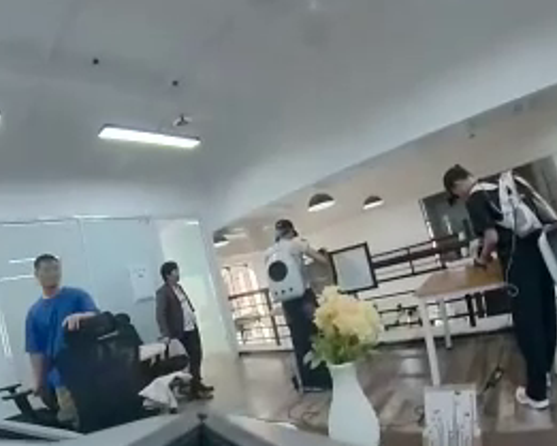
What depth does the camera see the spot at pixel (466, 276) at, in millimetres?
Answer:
It's about 2327mm away.
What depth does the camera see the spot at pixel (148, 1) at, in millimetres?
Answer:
It's about 2402mm away.
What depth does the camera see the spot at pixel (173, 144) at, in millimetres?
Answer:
It's about 3322mm away.
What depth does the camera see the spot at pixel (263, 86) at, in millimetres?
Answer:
It's about 4071mm away.
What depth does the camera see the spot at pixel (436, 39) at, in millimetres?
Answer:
It's about 3011mm away.
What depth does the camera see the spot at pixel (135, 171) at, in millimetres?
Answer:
It's about 4174mm away.
